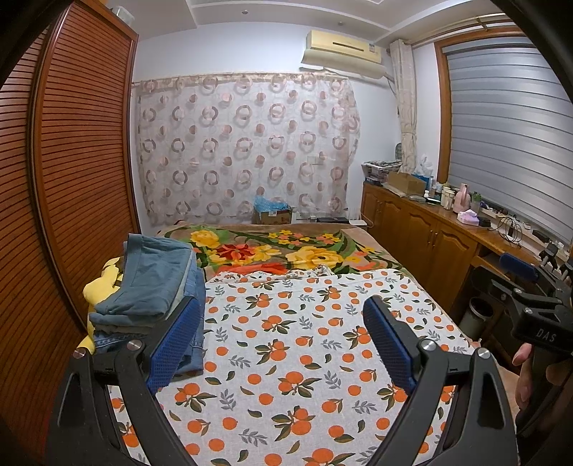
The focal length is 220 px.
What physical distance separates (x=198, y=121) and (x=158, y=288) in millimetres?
1944

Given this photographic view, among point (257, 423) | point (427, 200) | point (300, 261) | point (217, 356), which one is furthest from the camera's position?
point (427, 200)

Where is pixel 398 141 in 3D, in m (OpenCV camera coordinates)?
(1.308, -1.113, 2.041)

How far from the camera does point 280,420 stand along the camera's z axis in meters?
0.227

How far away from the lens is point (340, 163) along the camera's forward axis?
6.791 ft

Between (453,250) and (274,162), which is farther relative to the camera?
(274,162)

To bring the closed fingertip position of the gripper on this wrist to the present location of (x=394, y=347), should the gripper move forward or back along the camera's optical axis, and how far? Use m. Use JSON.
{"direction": "back", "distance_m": 0.058}

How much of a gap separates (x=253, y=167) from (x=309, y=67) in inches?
46.54

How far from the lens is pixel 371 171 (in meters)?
2.075

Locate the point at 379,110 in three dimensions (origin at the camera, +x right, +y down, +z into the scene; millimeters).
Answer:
(1043, -1394, 1883)

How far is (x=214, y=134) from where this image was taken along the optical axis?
180.5cm

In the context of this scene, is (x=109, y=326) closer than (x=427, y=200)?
Yes

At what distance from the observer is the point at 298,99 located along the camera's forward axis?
1.789 meters

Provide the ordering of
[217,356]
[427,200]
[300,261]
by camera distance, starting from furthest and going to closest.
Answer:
1. [427,200]
2. [300,261]
3. [217,356]

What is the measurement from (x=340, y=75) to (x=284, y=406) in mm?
2451

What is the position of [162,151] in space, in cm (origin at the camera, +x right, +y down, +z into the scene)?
(-112.7, -85.6, 176.4)

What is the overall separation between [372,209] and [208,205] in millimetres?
1644

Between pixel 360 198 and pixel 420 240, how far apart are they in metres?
0.942

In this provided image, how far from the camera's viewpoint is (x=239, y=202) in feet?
6.899

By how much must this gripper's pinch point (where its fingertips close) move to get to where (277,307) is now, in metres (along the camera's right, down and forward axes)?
(-0.006, 0.101, 0.315)

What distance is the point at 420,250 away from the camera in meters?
1.489

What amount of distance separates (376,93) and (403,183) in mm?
1071

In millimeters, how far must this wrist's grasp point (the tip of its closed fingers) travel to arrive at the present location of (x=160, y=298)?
215

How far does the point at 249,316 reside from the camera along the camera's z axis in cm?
41.9

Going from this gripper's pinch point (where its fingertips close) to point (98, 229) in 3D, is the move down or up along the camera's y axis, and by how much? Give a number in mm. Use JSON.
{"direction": "up", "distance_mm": 86}

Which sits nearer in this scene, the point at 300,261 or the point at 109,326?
the point at 109,326

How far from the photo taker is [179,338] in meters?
0.084
